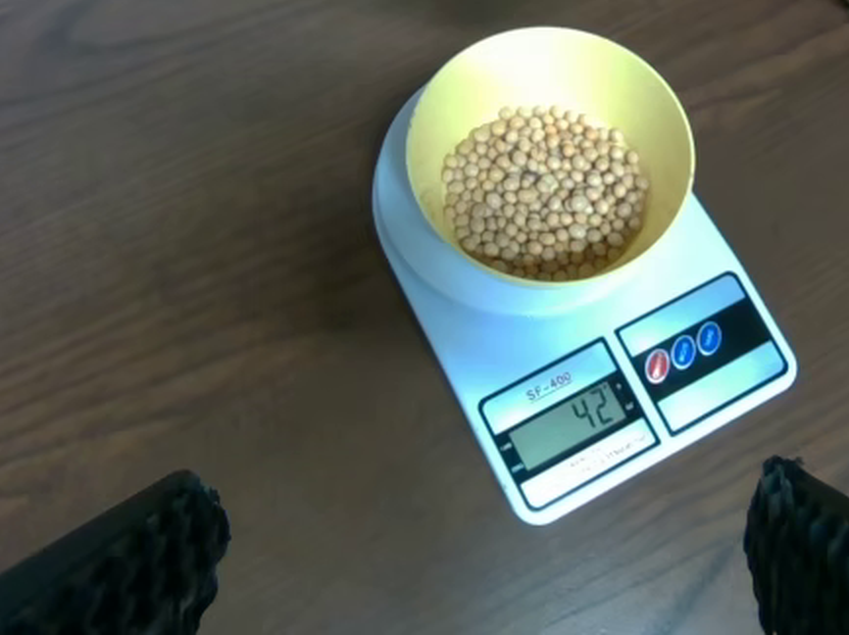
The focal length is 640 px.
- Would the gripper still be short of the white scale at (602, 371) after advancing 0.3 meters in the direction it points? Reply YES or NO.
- NO
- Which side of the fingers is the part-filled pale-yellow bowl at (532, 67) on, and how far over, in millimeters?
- 21 millimeters to the right or so.
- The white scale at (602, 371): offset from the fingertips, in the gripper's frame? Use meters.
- The fingertips will meet the white scale at (602, 371) after a gripper-frame move of 0.054 meters to the right, 0.095 meters down and 0.178 meters forward.
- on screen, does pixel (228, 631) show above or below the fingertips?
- In the photo, pixel (228, 631) is below the fingertips.
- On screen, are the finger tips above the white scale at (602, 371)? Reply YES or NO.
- NO.
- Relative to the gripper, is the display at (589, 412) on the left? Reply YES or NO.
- NO
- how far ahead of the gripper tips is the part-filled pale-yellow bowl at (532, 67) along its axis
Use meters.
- 0.238 meters more.
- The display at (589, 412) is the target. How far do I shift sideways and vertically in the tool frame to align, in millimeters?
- The in-plane displacement from the gripper axis to the display at (589, 412) amounts to 47 millimeters to the right and 110 millimeters down.
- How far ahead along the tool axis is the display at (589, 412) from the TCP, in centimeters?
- 16.7 centimeters in the pointing direction.
